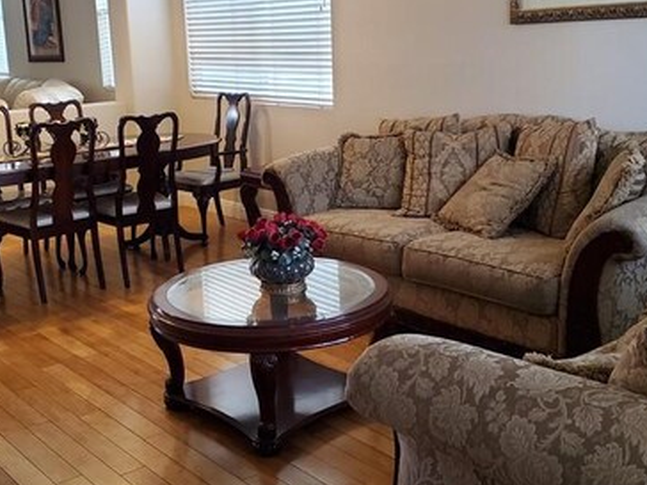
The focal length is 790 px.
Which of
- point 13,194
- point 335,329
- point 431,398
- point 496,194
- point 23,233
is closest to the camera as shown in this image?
point 431,398

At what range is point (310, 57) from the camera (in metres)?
5.31

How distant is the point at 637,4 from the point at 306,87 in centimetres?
240

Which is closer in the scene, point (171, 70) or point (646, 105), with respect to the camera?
point (646, 105)

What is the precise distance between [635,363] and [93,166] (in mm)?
3577

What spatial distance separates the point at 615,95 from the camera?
3.75 meters

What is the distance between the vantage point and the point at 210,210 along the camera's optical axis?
6439 mm

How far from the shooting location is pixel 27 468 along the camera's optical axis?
2.67 meters

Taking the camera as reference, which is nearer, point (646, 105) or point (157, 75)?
point (646, 105)

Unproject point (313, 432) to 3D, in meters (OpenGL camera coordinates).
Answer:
(-0.04, -0.66, -2.83)

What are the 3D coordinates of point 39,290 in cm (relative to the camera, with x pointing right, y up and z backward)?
(-156, -26, -434)

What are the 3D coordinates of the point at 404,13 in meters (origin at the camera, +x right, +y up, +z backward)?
(0.47, 1.35, -4.60)

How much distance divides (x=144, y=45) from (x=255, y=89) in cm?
114

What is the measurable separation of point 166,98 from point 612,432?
5.69 m

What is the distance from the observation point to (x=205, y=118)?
250 inches

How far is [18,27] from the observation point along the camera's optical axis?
8443mm

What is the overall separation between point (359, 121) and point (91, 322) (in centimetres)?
211

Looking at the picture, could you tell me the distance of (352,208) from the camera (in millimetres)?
4100

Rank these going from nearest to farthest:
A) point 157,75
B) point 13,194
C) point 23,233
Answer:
point 23,233 < point 13,194 < point 157,75

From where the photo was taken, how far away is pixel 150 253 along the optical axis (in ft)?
17.3

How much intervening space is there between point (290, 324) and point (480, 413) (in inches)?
43.4

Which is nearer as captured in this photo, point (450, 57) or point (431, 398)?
point (431, 398)

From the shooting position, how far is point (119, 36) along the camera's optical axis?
628 centimetres
